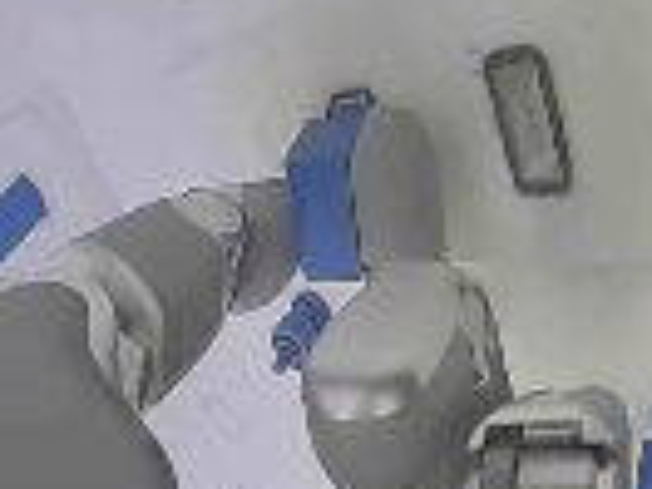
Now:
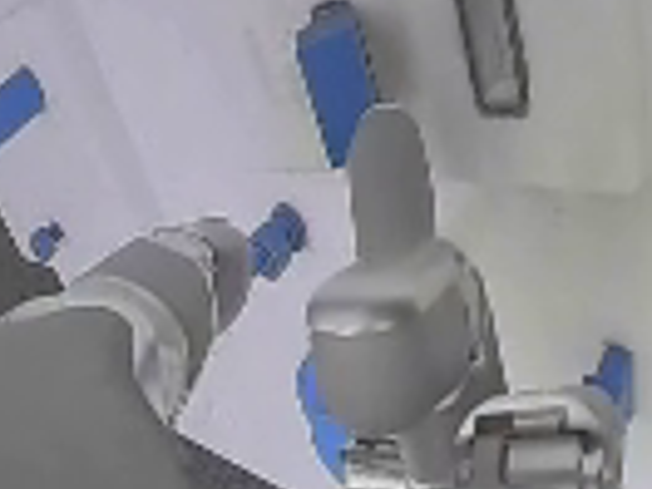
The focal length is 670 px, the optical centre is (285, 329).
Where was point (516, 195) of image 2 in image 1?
[560, 274]
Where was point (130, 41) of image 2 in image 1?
[132, 144]
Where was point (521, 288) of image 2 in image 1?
[566, 359]
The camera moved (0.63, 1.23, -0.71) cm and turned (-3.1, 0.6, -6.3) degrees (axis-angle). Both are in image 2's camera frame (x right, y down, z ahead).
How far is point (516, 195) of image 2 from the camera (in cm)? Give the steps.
Same point in image 1: (560, 274)
Lens distortion: too large to triangulate
Depth ≈ 13.8 cm
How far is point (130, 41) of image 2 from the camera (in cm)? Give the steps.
Same point in image 1: (132, 144)
Lens distortion: too large to triangulate
Depth ≈ 20.2 cm
